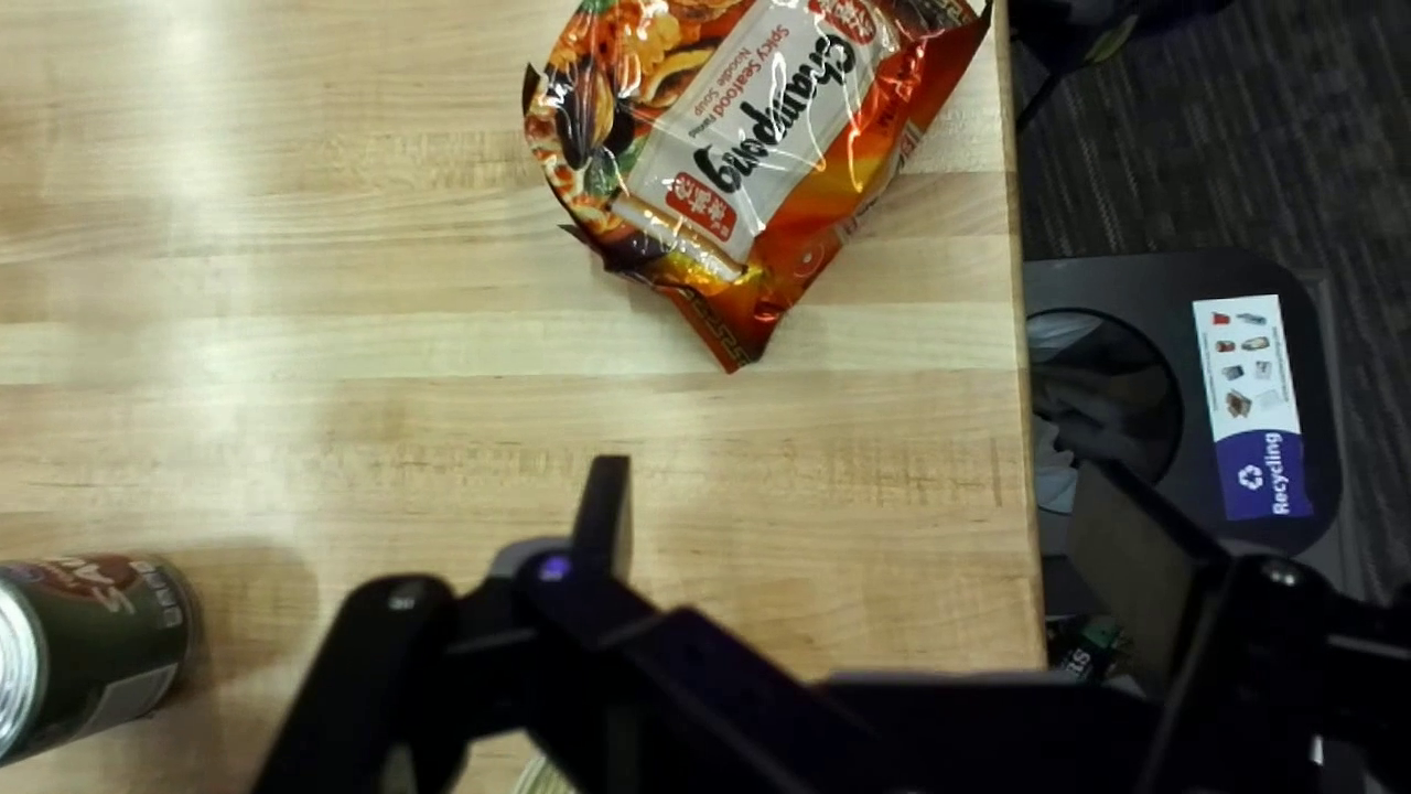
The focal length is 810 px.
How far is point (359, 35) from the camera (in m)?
0.348
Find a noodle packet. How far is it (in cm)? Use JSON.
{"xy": [750, 132], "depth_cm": 28.8}
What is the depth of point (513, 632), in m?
0.109
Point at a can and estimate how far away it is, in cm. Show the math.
Position in the image: (93, 639)
Endpoints: (100, 555), (100, 731)
Size in pixels = 731 - 555 = 176 px
Physical size ~ 6.1 cm
Depth = focal length * physical size / size in pixels = 810 * 6.1 / 176 = 28.1 cm
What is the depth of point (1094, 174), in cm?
133.8
